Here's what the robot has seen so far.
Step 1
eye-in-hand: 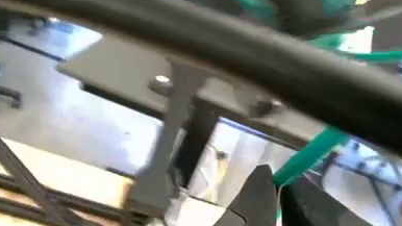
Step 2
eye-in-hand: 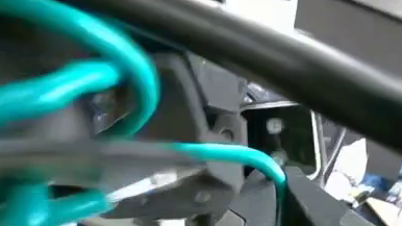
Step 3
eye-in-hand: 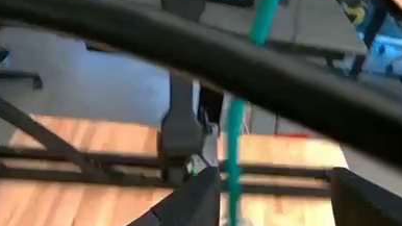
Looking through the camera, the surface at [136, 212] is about 0.65 m away.
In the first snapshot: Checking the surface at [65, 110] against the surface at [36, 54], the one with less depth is the surface at [65, 110].
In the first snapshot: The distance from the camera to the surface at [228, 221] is 0.07 m.
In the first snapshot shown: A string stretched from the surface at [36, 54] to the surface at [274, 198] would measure 3.04 m.
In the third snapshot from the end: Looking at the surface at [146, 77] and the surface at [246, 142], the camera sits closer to the surface at [146, 77].
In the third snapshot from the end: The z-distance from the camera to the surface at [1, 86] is 2.32 m.
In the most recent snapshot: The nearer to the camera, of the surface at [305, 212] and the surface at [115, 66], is the surface at [305, 212].
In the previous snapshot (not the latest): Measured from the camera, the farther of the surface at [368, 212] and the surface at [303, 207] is the surface at [368, 212].
